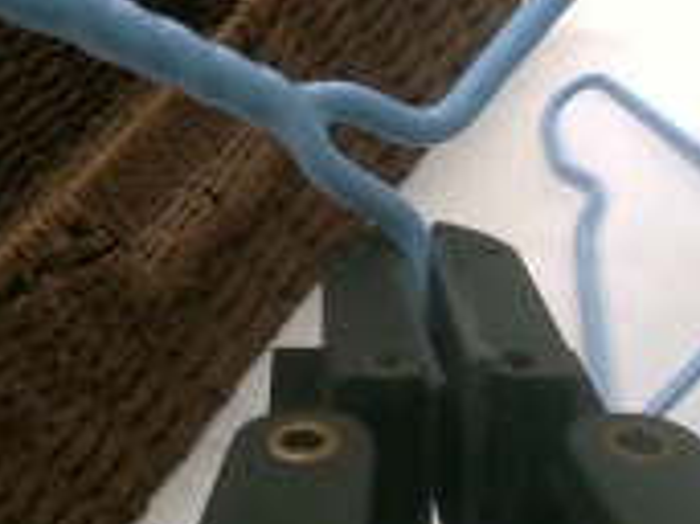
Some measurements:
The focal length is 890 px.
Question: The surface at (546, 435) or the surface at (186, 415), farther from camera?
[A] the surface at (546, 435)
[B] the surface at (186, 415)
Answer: B

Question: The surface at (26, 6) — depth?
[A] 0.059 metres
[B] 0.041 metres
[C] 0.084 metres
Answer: C

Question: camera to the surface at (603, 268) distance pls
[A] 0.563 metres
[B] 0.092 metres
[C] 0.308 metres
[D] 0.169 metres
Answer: C

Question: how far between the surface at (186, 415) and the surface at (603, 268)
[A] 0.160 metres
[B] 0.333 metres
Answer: A

